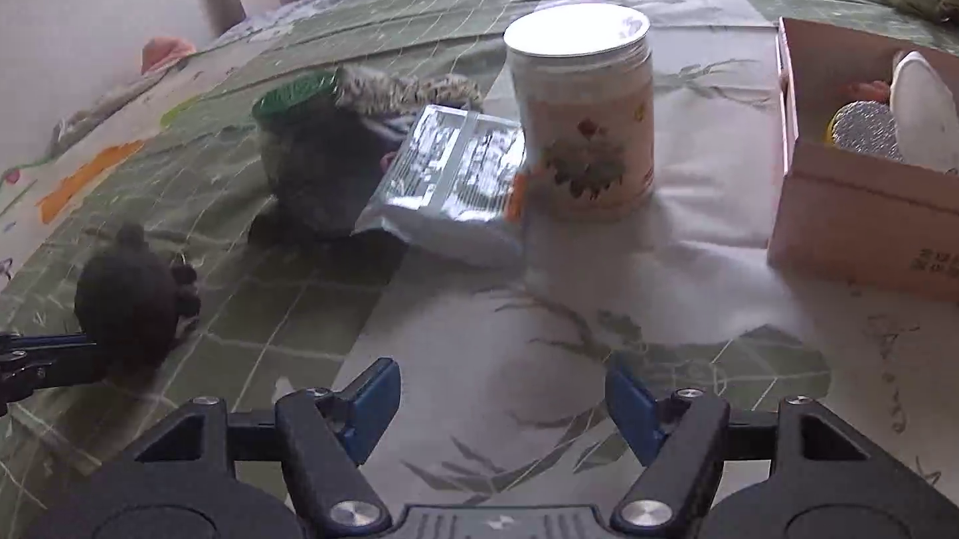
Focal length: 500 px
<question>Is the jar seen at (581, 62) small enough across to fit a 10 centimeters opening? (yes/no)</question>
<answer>Yes.</answer>
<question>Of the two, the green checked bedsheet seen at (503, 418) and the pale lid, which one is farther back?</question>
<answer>The pale lid.</answer>
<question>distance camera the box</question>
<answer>17.2 centimeters.</answer>
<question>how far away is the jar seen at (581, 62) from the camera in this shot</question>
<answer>21.3 centimeters.</answer>
